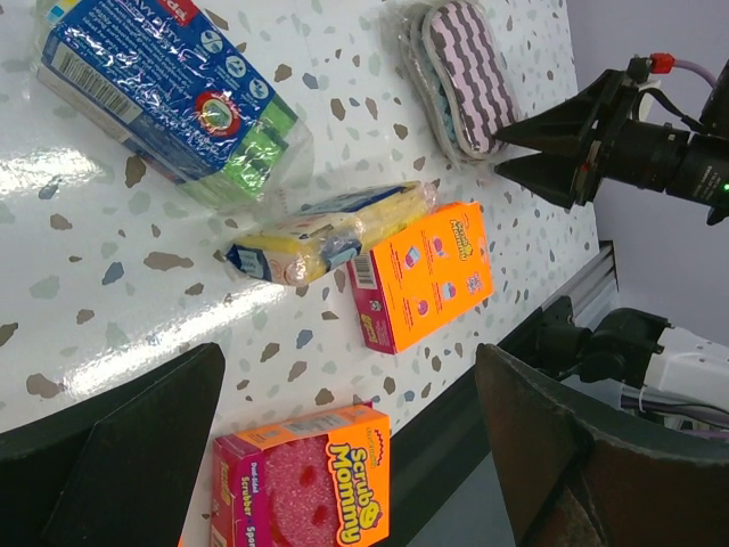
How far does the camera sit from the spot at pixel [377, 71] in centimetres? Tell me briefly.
41 cm from the camera.
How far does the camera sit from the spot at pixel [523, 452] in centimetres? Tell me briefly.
10 cm from the camera.
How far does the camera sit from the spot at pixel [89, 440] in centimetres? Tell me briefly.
8 cm from the camera.
